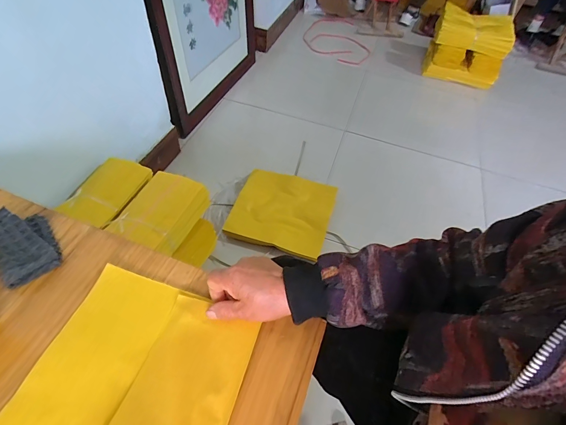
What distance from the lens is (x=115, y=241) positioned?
1.431ft

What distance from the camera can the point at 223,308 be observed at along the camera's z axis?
0.365 meters

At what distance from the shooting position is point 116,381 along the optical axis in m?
0.334

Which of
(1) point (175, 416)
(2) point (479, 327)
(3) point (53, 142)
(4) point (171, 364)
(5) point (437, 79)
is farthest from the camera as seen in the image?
(5) point (437, 79)

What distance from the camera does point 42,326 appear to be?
0.379m

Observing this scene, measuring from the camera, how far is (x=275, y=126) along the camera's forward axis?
1.479 metres

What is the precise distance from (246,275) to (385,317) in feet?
0.538

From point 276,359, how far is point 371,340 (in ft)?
0.417

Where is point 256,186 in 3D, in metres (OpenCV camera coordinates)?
(-0.089, -0.088, 1.060)

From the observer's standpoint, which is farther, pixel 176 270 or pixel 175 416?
pixel 176 270

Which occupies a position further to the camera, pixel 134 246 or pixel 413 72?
pixel 413 72

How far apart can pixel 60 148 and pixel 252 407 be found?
862 millimetres

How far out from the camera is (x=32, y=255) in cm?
40.4

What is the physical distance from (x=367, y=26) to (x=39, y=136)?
6.289ft

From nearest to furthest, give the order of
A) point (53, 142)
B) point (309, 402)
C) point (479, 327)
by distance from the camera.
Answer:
point (479, 327) < point (309, 402) < point (53, 142)

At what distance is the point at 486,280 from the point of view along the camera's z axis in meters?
0.277

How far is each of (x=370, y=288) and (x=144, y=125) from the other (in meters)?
0.908

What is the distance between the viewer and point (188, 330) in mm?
364

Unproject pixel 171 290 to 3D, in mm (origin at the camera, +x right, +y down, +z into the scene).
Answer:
(-142, 100, 396)

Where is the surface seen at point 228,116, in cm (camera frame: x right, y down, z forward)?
(-24.6, -42.8, 139.9)

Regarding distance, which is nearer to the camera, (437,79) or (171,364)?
(171,364)

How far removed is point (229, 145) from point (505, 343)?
1350 mm

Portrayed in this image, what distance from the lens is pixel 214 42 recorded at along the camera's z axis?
126.7 centimetres
